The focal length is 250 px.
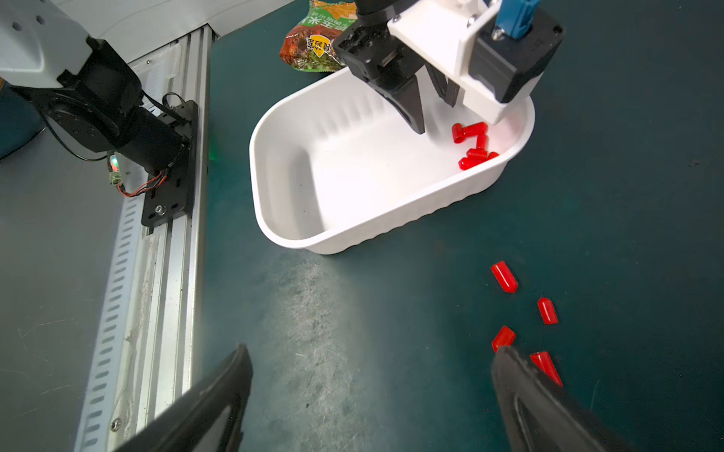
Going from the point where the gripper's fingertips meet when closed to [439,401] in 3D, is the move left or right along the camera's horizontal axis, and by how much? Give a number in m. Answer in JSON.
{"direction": "right", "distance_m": 0.057}

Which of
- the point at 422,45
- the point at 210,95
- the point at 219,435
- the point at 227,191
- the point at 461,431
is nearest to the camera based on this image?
the point at 219,435

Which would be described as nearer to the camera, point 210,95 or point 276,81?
point 276,81

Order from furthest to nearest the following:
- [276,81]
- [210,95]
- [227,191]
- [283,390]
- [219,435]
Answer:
[210,95] > [276,81] > [227,191] > [283,390] > [219,435]

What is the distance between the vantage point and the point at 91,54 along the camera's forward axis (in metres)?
0.25

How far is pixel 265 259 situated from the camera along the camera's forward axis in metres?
0.29

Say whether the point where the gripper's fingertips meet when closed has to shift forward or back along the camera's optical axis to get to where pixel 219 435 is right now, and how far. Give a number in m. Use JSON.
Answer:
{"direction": "back", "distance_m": 0.021}

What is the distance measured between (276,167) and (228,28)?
0.44m

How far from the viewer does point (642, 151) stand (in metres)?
0.24

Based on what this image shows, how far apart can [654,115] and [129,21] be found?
2.721 feet

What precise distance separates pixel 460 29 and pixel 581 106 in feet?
0.70

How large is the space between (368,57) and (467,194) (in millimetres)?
146

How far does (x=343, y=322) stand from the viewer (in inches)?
9.52

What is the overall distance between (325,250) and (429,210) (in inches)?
4.21

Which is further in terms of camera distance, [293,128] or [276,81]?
[276,81]

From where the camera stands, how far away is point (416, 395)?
207 mm

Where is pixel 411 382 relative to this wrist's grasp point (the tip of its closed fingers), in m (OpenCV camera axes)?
(0.036, 0.075, 0.116)

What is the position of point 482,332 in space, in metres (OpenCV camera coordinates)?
(0.096, 0.087, 0.213)

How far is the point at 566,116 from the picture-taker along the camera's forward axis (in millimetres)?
272

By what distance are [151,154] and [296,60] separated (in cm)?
22.8

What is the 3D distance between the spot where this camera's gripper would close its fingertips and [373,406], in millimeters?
148

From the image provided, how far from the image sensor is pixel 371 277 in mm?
253

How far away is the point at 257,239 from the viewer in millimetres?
301

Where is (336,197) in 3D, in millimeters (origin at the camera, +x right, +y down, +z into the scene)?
(-36, -25, 295)

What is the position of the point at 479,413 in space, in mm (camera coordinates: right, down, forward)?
(85, 137, 193)

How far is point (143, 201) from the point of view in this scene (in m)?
0.37

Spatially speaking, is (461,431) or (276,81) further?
(276,81)
